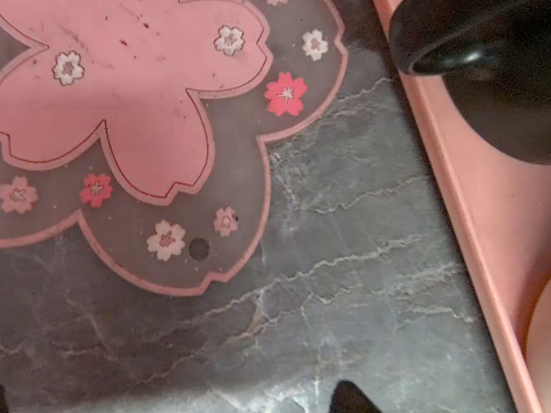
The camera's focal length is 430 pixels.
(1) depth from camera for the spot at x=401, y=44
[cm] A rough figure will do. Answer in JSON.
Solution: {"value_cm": 13}
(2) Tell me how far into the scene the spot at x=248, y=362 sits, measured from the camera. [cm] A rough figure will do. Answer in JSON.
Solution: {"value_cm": 14}
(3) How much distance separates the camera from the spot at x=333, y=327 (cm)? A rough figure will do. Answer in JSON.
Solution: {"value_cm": 16}
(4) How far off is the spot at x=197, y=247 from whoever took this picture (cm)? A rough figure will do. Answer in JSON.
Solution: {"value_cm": 14}
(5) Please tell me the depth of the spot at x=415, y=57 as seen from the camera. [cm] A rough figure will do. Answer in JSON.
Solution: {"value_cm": 13}
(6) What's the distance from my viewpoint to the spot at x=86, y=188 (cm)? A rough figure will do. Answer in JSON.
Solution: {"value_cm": 13}
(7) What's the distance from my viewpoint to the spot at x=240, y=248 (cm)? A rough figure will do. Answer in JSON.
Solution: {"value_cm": 15}
